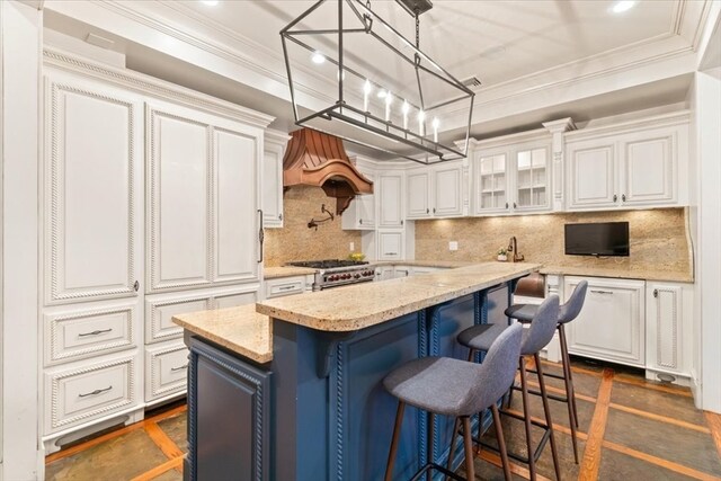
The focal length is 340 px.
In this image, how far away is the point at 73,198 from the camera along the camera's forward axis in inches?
83.8

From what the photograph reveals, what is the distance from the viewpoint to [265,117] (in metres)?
3.21

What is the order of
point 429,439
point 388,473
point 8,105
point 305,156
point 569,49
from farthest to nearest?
point 305,156, point 569,49, point 429,439, point 388,473, point 8,105

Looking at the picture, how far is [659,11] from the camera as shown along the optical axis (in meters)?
2.49

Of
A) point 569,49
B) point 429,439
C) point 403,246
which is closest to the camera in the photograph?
point 429,439

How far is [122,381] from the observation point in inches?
92.4

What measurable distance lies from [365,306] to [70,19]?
2.54 m

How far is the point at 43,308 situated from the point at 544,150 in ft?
15.2

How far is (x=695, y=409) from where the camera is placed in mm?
2605

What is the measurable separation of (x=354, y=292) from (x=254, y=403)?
591mm

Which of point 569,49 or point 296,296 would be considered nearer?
point 296,296

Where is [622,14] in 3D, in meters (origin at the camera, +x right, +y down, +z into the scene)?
(1.93, -1.67, 2.51)

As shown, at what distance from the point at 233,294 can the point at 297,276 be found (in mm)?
772

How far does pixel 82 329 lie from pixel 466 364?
7.69ft

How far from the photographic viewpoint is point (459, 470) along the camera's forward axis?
1946 millimetres

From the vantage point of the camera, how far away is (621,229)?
3.65 meters

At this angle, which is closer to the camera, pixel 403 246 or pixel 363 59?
pixel 363 59

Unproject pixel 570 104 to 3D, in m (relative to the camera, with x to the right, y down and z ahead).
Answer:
(2.12, -1.38, 3.46)

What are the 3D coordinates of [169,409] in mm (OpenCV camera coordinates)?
(-1470, 1301, 2631)

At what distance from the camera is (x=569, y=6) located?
2447 millimetres

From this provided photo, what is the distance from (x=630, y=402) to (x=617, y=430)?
21.6 inches

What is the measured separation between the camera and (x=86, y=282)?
2.19m

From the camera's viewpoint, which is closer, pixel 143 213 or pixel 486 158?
pixel 143 213
